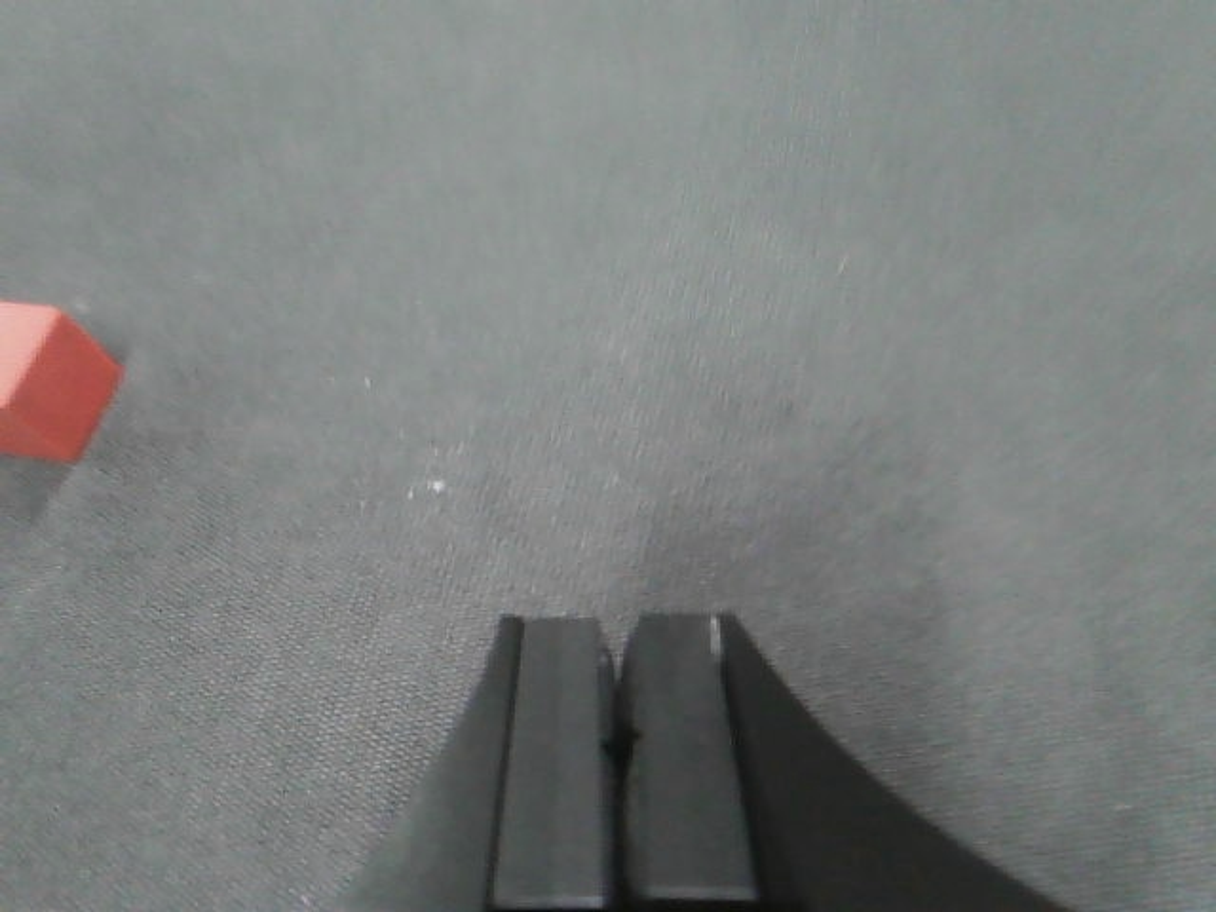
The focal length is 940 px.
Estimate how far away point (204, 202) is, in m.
0.337
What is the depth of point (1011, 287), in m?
0.288
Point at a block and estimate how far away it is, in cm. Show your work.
Pixel: (56, 386)
Opposite edges: (61, 310), (61, 462)
Span in the image = 462 − 310 = 152 px
Actual span ≈ 4.6 cm
Distance from the camera = focal length × actual span / span in the image = 940 × 4.6 / 152 = 28.4 cm
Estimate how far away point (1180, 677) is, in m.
0.230
